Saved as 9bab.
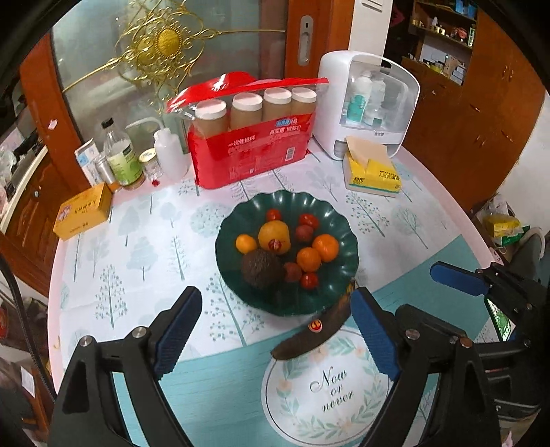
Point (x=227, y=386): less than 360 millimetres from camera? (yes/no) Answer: Yes
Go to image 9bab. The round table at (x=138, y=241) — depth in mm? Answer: 365 millimetres
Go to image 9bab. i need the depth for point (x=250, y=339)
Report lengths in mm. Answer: 280 millimetres
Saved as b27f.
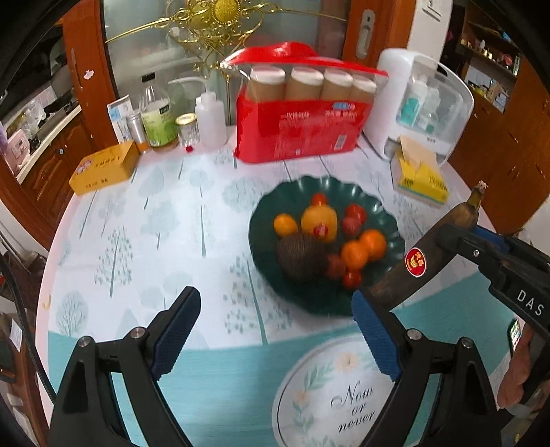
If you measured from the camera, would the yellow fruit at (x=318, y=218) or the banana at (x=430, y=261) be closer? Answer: The banana
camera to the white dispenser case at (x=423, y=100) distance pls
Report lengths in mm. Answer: 360 millimetres
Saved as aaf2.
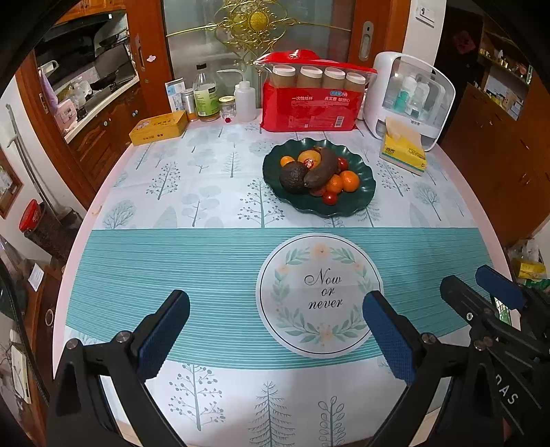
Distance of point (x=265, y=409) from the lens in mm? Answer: 208 millimetres
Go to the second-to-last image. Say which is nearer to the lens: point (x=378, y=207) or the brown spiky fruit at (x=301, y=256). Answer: The brown spiky fruit at (x=301, y=256)
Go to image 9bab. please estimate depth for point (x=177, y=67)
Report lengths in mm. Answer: 350 millimetres
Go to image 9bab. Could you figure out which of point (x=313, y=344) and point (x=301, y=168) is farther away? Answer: Point (x=301, y=168)
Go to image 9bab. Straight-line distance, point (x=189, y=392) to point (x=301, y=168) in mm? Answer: 512 millimetres
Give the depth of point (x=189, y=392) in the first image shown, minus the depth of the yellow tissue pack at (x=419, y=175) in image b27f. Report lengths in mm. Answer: -126 millimetres
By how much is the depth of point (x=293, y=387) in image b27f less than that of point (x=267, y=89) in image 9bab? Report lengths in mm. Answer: 134 millimetres
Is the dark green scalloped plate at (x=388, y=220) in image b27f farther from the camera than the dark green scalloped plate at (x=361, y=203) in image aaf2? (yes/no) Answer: No
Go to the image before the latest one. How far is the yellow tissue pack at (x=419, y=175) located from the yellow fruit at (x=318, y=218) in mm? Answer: 274 millimetres
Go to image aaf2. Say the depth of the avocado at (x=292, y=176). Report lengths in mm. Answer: 364 millimetres
